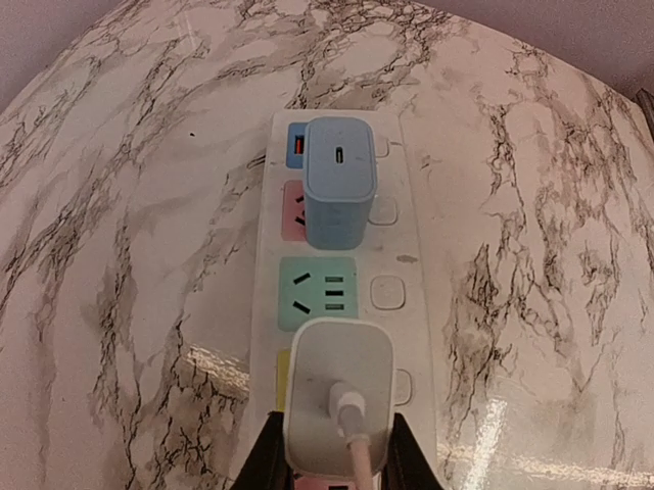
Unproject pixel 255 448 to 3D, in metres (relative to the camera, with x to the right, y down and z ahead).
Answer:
(-0.019, 0.048, 0.074)

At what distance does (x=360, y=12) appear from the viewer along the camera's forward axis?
0.304 meters

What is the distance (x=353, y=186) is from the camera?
0.405 feet

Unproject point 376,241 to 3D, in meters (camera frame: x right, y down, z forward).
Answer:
(0.020, -0.005, 0.161)

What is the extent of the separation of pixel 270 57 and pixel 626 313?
1.137ft

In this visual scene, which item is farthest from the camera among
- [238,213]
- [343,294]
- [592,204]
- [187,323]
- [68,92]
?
[68,92]

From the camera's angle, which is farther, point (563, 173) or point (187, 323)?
point (563, 173)

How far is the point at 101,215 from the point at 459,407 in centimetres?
24.5

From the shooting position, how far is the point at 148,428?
14.5 centimetres

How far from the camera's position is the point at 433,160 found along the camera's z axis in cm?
22.1

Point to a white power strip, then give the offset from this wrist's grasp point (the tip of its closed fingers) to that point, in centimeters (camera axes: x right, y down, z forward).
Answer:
[414,236], offset (3.8, -6.1, 7.0)

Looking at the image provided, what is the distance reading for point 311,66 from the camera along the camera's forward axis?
0.844 ft

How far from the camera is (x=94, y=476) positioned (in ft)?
0.426

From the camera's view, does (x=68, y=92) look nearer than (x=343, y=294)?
No

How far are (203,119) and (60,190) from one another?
0.406 feet

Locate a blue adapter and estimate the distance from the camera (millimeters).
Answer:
(340, 182), 124 millimeters

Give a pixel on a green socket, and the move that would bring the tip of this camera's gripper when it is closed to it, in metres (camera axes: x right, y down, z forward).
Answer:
(318, 293), offset (-0.007, -0.035, 0.056)

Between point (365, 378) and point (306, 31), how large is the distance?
31.5 centimetres

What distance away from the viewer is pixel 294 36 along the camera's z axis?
27.8 cm

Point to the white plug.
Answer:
[340, 393]

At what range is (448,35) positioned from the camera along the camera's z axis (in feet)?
0.973
